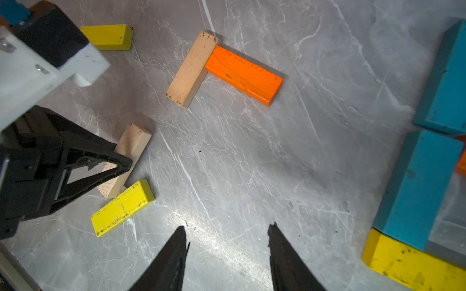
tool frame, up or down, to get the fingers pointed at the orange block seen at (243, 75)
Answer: Up.
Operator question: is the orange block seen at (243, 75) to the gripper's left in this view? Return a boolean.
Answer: False
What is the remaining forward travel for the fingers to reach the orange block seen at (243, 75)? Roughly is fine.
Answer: 5 in.
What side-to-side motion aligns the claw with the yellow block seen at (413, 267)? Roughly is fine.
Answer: Right 6 in.
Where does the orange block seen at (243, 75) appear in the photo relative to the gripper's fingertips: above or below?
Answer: Above.
